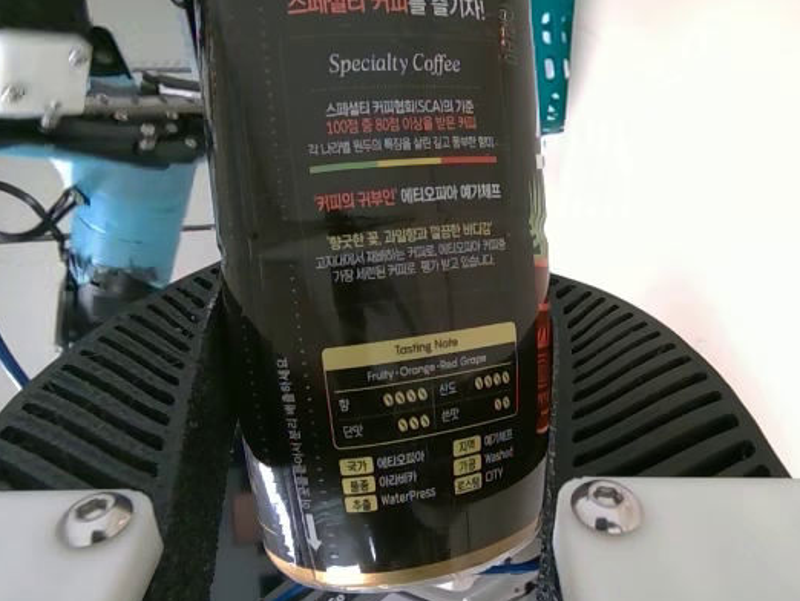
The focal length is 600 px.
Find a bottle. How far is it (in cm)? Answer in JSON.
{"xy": [391, 229], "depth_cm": 9.0}
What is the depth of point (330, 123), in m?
0.088
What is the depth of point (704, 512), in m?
0.062
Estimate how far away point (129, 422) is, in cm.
8.1
